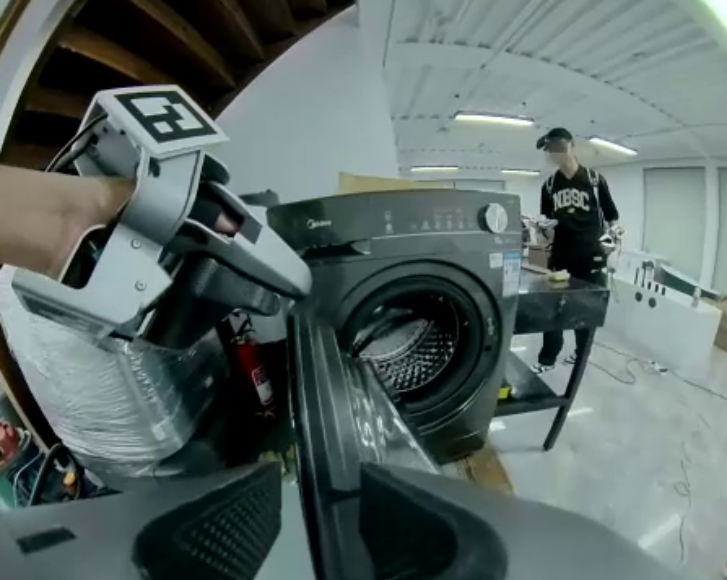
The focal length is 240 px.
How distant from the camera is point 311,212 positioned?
0.468 m

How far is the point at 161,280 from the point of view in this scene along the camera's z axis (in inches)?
3.96

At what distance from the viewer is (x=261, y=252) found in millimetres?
145

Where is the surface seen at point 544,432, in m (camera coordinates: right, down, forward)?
(0.999, 0.702, 1.043)

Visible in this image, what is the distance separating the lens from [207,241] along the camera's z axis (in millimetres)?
126

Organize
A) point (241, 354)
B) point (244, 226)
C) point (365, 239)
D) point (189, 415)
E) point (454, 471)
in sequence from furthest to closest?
point (241, 354), point (454, 471), point (189, 415), point (365, 239), point (244, 226)

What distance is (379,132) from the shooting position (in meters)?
1.721

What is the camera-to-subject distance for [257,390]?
892 millimetres

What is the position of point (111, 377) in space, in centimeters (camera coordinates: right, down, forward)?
(-64.6, 19.6, 40.8)

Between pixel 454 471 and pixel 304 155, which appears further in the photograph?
pixel 304 155

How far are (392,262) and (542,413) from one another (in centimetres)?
142.0

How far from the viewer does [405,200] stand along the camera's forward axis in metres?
0.488

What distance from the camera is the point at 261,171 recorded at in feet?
5.069

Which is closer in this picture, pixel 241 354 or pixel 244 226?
pixel 244 226

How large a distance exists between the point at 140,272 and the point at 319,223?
0.402m

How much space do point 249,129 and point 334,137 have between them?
567 mm

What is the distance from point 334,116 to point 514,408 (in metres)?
1.979

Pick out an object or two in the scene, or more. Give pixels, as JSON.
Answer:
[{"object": "door", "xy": [322, 454]}]
